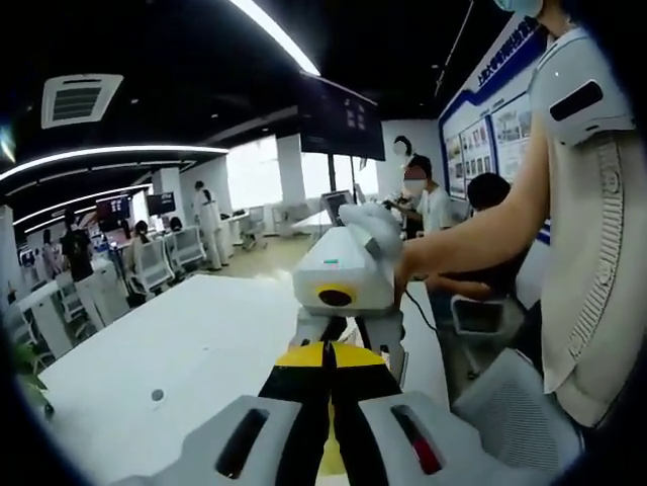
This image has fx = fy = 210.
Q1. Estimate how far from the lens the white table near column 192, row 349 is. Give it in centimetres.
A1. 46.6

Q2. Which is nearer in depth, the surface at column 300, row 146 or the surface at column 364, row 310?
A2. surface at column 364, row 310

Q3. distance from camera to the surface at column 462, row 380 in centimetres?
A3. 87.4

